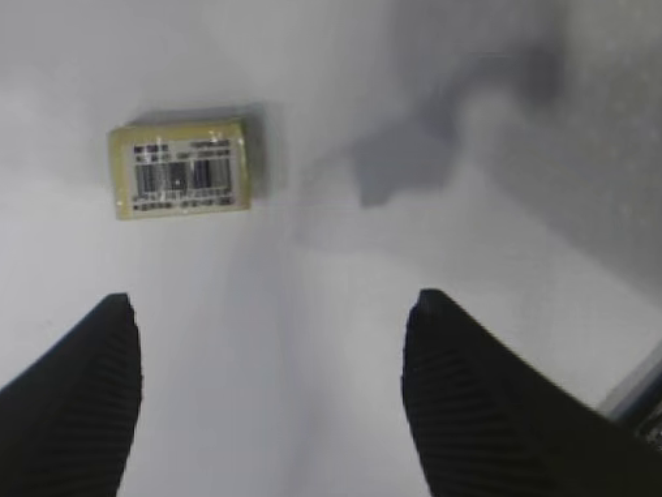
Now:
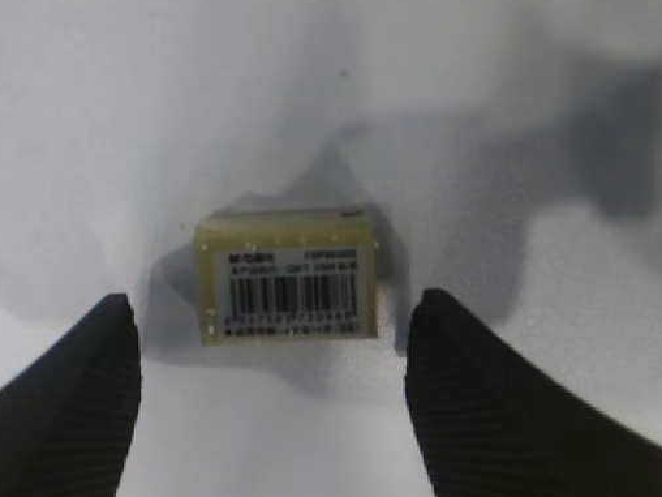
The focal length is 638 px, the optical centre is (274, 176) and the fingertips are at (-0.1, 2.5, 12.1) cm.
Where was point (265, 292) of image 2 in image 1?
[162, 175]
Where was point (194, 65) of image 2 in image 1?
[107, 9]
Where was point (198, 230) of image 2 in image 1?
[109, 135]
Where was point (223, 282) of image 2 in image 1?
[130, 168]
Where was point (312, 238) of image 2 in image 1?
[196, 135]
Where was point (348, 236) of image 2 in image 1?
[223, 131]
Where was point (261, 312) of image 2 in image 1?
[160, 191]
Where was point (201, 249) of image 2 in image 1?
[112, 147]
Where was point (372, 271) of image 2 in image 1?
[242, 157]
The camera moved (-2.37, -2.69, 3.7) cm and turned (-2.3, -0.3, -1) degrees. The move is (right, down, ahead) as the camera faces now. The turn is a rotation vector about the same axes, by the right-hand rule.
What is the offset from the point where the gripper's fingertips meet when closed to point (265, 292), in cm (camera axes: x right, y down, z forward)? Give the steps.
In image 1: (162, 175)
Lens distortion: small
Corrected for the turn = (162, 175) rotated by (2.3, 0.3, 1) degrees = (166, 147)
Disparity in y = 147 - 292 = -145 px
Pixels from centre = 147 - 176 = -29 px
Depth = (focal length * move down - pixels from centre * move ahead) / disparity = (638 * (-2.69) - (-29) * 3.7) / (-145) = (-1716.22 - (-107.3)) / (-145) = -1608.92 / (-145) = 11.1 cm
Right of the camera = (x - centre x) * depth / focal length = (265 - 274) * 11.1 / 638 = -0.2 cm
Down from the camera = (y - centre y) * depth / focal length = (292 - 176) * 11.1 / 638 = 2.0 cm
From the fingertips = (right, down, depth) - fingertips = (-0.2, 2.0, 11.1) - (-0.1, 2.5, 12.1) = (-0.1, -0.5, -1.0) cm
Between the fingers? yes
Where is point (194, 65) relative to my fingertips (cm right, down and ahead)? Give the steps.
In image 1: (107, 9)
Lens distortion: small
Corrected for the turn = (107, 9) rotated by (2.3, 0.3, 1) degrees = (112, -21)
Disparity in y = -21 - 65 = -86 px
Pixels from centre = -21 - 176 = -197 px
Depth = (focal length * move down - pixels from centre * move ahead) / disparity = (638 * (-2.69) - (-197) * 3.7) / (-86) = (-1716.22 - (-728.9)) / (-86) = -987.32 / (-86) = 11.5 cm
Right of the camera = (x - centre x) * depth / focal length = (194 - 274) * 11.5 / 638 = -1.4 cm
Down from the camera = (y - centre y) * depth / focal length = (65 - 176) * 11.5 / 638 = -2.0 cm
From the fingertips = (right, down, depth) - fingertips = (-1.4, -2.0, 11.5) - (-0.1, 2.5, 12.1) = (-1.3, -4.5, -0.6) cm
Between the fingers? no
